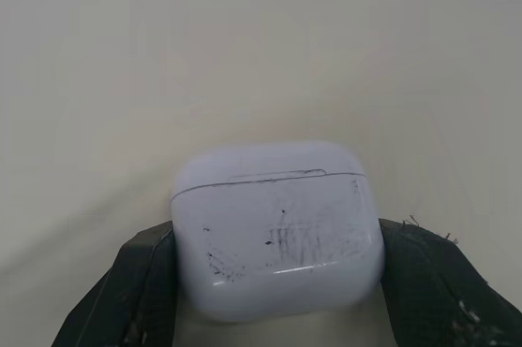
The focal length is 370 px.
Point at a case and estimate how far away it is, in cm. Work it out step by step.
Position in the image: (276, 227)
Edge pixels: (177, 243), (376, 213)
Size in the image = √((376 - 177)² + (243 - 213)²) = 201 px
True size ≈ 4.7 cm
Depth = focal length × true size / size in the image = 370 × 4.7 / 201 = 8.7 cm
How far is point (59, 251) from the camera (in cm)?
9.9
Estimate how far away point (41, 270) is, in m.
0.097
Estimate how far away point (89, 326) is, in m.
0.062
